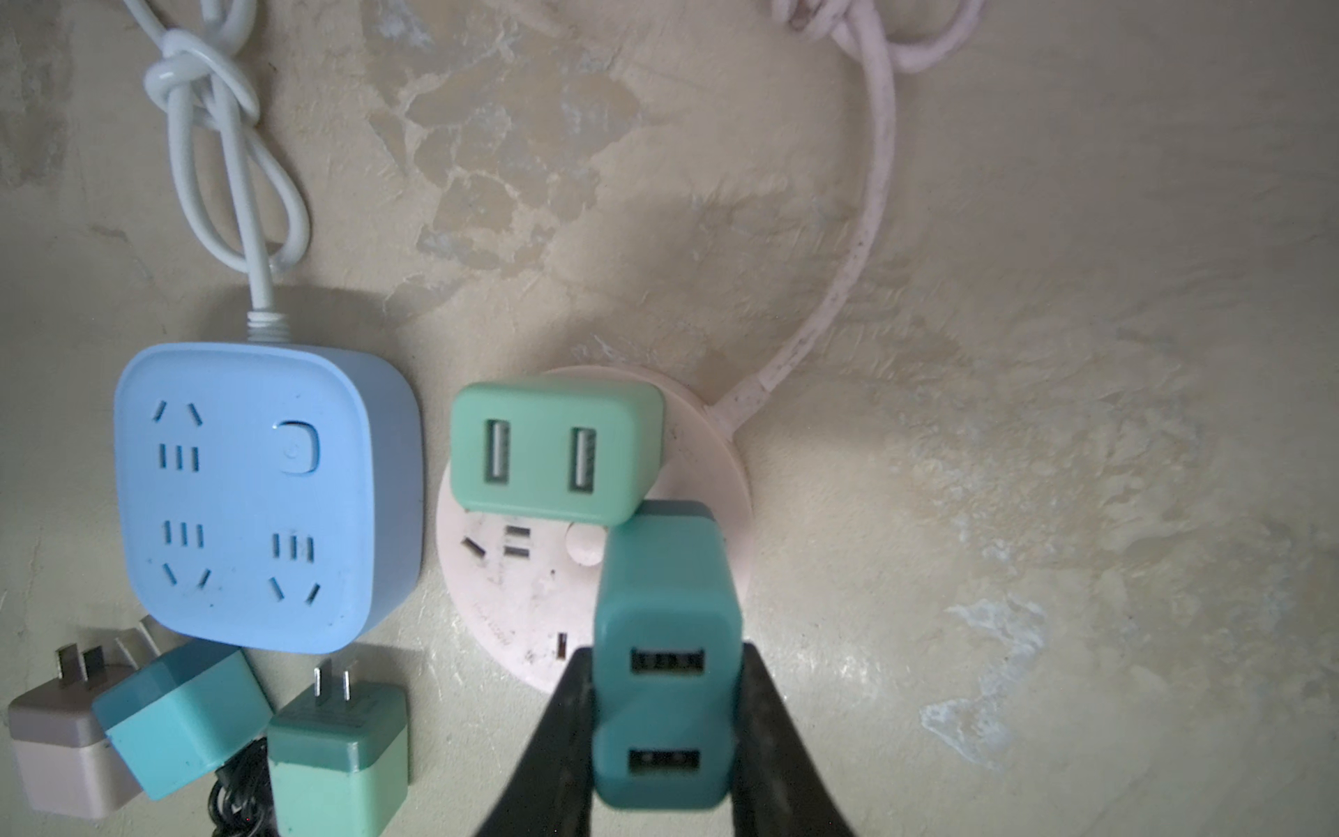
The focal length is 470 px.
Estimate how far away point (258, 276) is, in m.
0.16
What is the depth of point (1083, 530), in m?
0.15
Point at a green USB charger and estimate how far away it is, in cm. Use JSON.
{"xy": [337, 734], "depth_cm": 16.7}
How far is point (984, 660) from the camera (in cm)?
16.2
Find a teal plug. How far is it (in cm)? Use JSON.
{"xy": [667, 605], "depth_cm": 7.5}
